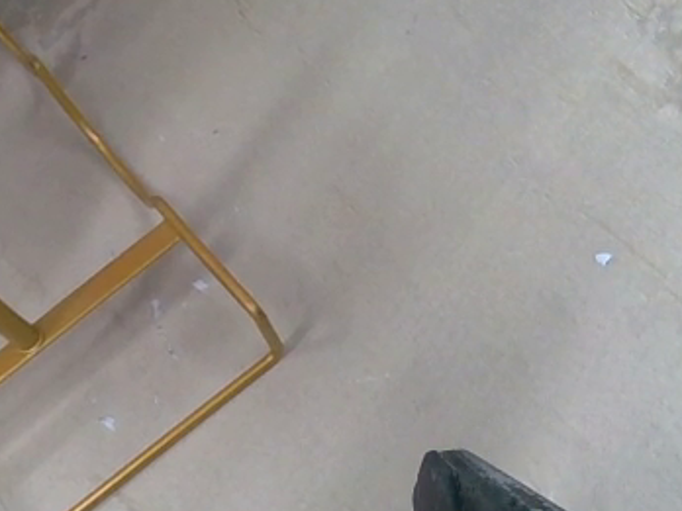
**Question:** From this vantage point, how far off is the spot at (173,482)? Give it in cm.
**Answer:** ~32.9 centimeters

**Question:** What's the depth of the spot at (146,251) in this frame? Give it in cm.
**Answer:** ~32.4 centimeters

**Question:** How far back from the spot at (334,316) is the spot at (22,73) along the optical axis? Give it in cm.
**Answer:** ~8.0 centimeters

**Question:** Could you estimate how far the spot at (488,275) is from the camera? Give it in cm.
**Answer:** ~34.9 centimeters

**Question:** What's the length of the vector from the spot at (389,324) to the spot at (530,139)? Give it in cm.
**Answer:** ~10.0 centimeters

**Question:** Where along the depth axis is the spot at (530,139), counting from the camera? Give it in cm.
**Answer:** ~37.2 centimeters

**Question:** What's the camera's distance to the spot at (389,324)? Give it in cm.
**Answer:** ~34.6 centimeters

